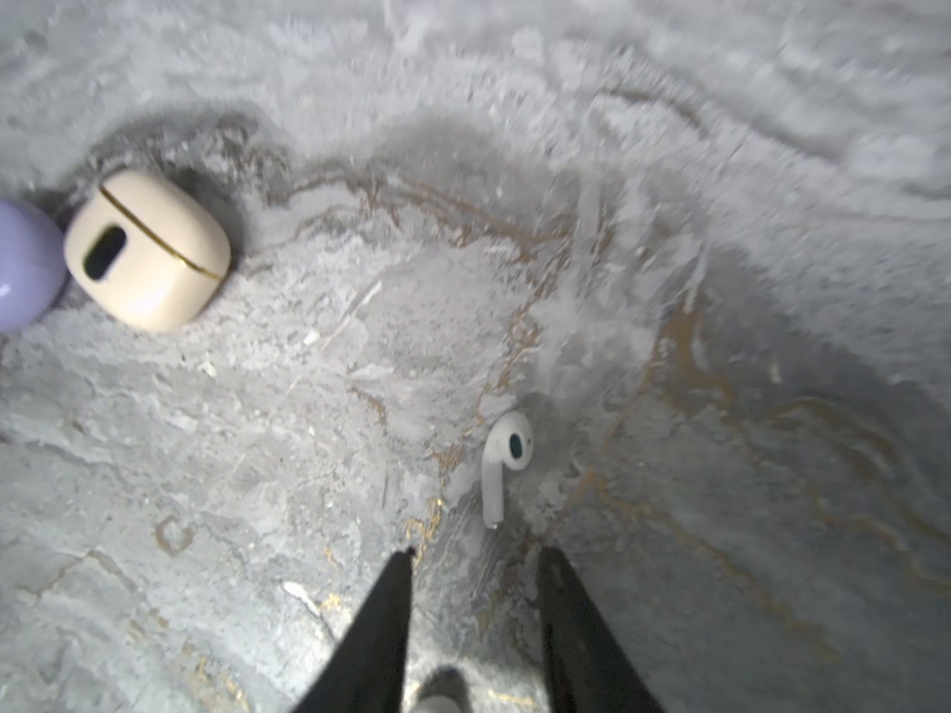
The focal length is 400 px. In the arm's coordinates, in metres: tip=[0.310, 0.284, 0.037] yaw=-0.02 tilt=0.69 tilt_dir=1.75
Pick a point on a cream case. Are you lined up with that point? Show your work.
Cream case: at (147, 251)
Going straight down, the gripper lands at: (486, 542)
Gap right in the image ~ -0.109 m
Gap up in the image ~ 0.086 m
Image right, in the arm's axes = (cos(yaw), sin(yaw)) = (cos(-0.02), sin(-0.02)) = (1.000, -0.020)
Image up, in the arm's axes = (-sin(yaw), cos(yaw)) = (0.020, 1.000)
Move = gap right * image right + gap up * image up = -0.109 * (1.000, -0.020) + 0.086 * (0.020, 1.000) = (-0.107, 0.088) m
Goal = tip + move = (0.310, 0.284) + (-0.107, 0.088) = (0.203, 0.372) m
Distance to move = sqrt((-0.107)**2 + 0.088**2) = 0.139 m
Lined up (within 0.02 m)? 0.139 >= 0.02, so no
